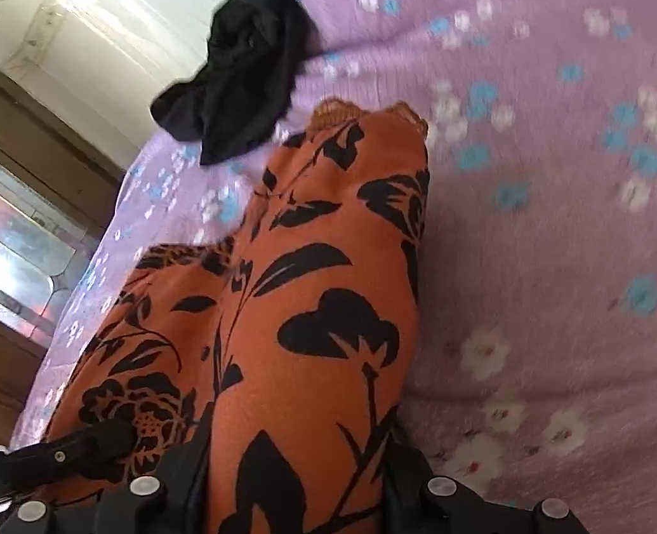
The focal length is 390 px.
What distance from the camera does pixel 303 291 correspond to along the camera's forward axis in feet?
0.342

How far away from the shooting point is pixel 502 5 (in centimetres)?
30.9

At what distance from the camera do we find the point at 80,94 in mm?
947

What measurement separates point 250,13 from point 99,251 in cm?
49.0

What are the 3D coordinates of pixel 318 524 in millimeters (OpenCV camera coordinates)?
(-1, 53, 68)

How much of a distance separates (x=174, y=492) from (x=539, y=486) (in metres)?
0.120

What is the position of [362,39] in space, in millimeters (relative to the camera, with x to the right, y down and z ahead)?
(51, -294, 441)

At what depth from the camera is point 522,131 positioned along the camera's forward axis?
21.8 centimetres

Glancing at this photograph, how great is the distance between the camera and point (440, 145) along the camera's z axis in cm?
25.4

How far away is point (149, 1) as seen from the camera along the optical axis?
4.245 ft

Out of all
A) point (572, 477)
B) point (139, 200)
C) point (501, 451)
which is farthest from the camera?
point (139, 200)

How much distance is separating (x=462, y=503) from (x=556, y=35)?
1.169 feet

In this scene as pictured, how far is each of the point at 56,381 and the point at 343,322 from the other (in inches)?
19.97

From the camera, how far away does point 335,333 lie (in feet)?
0.312

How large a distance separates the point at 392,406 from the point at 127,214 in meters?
0.652

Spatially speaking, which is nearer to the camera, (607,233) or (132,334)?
(607,233)

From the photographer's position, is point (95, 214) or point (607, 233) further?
point (95, 214)

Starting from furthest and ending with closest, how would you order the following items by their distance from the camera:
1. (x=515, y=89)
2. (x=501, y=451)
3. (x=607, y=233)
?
1. (x=515, y=89)
2. (x=607, y=233)
3. (x=501, y=451)

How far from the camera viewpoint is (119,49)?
82.9 centimetres

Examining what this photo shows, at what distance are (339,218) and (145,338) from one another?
0.516 feet

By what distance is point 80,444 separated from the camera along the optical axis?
0.153 m

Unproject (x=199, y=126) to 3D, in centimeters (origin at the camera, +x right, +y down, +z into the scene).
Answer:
(-17.5, -20.0, 49.9)
